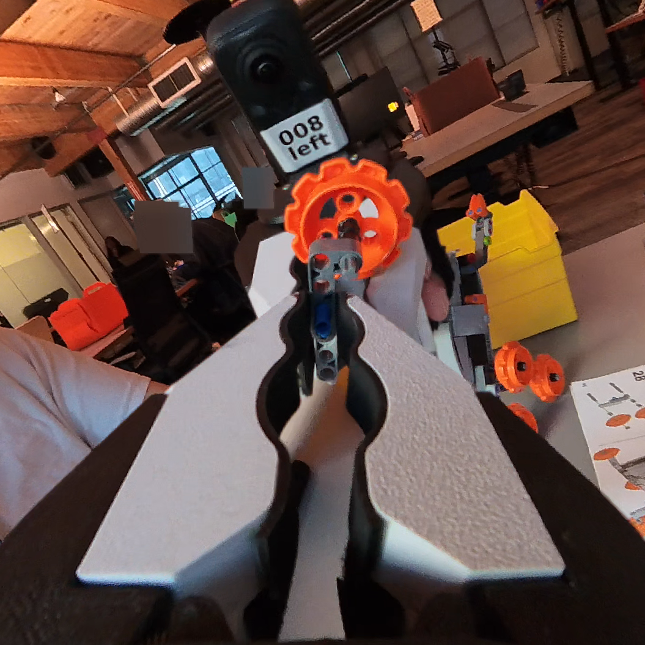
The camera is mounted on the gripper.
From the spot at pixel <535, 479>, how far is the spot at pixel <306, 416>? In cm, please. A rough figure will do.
about 50cm

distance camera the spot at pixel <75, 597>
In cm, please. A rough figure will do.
about 6cm

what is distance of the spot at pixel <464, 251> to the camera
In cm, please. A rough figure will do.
about 69cm

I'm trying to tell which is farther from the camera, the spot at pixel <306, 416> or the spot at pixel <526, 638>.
the spot at pixel <306, 416>

